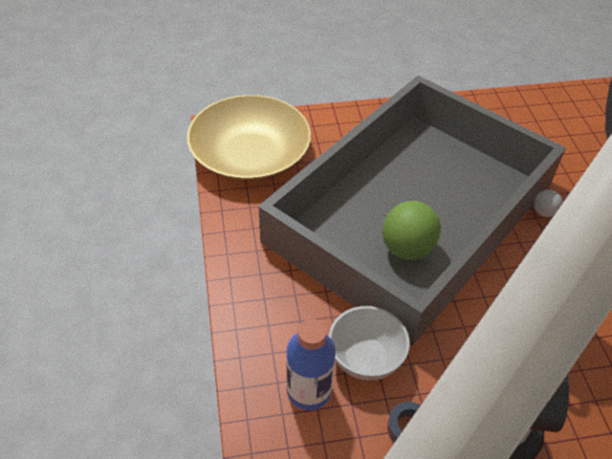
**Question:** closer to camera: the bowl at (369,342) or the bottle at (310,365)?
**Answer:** the bottle

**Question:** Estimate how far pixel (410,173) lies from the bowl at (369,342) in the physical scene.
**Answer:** 315 mm

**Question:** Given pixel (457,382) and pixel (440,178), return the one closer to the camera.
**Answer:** pixel (457,382)

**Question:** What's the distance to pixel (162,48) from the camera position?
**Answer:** 2541 mm

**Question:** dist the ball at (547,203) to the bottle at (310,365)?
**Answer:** 462 mm

